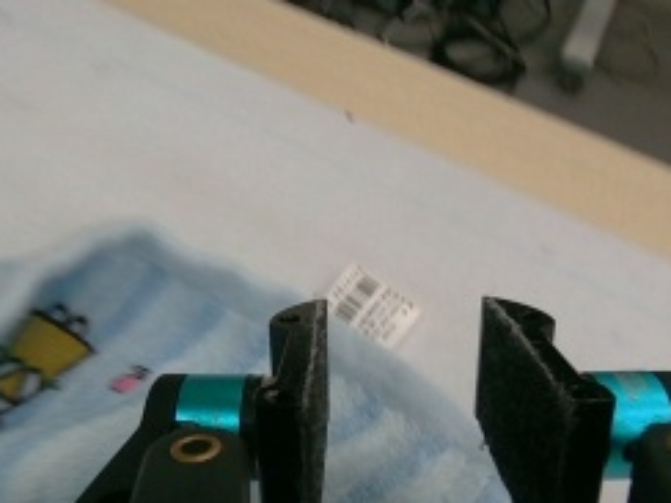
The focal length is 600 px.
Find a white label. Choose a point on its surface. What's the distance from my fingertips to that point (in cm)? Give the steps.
Where the fingertips would meet: at (390, 364), depth ~ 11.2 cm
White label: at (375, 306), depth ~ 18.1 cm
Forward = object depth - fingertip depth = 18.1 - 11.2 = 6.9 cm
Right of the fingertips ~ 0.1 cm
Down from the fingertips ~ -1.3 cm
Straight-line distance = sqrt(forward**2 + right**2 + down**2) = sqrt(6.9**2 + 0.1**2 + (-1.3)**2) = 7.0 cm
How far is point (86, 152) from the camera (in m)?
0.205
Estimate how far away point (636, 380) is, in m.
0.077
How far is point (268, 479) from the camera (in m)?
0.078
